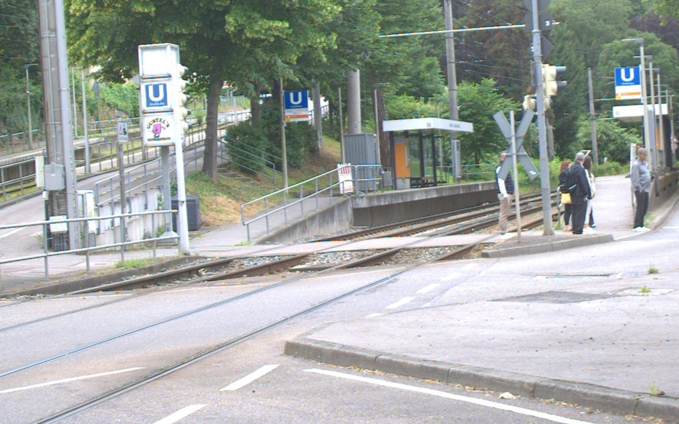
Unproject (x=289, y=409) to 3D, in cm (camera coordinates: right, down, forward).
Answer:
(-32, 126, 1119)

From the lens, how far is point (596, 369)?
1200cm

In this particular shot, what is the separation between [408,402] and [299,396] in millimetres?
893

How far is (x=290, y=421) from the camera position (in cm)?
1062

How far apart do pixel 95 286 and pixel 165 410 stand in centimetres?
1596

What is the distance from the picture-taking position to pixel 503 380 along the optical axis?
11.7 meters

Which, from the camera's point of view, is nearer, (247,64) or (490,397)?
(490,397)

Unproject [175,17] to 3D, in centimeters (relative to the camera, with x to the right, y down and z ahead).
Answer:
(-466, -548, 4923)

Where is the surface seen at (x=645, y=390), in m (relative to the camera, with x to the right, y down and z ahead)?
(1.89, 1.09, 10.82)

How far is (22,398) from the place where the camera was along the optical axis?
12608 mm

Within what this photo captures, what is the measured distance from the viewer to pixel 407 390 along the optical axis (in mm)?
12044

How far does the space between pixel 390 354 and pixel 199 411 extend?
2.31m

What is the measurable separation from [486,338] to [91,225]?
2070 cm

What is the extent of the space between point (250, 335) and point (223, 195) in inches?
1238

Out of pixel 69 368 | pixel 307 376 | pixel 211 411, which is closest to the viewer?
pixel 211 411

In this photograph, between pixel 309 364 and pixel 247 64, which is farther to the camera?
pixel 247 64

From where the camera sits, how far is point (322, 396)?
11.8 metres

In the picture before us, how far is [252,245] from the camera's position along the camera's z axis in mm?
40277

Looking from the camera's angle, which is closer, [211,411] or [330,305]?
[211,411]

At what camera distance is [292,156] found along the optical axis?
64197 millimetres

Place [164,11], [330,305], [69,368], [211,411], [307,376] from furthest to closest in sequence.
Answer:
[164,11] > [330,305] > [69,368] > [307,376] > [211,411]

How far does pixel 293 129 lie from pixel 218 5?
16928mm

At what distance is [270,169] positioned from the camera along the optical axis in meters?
57.2
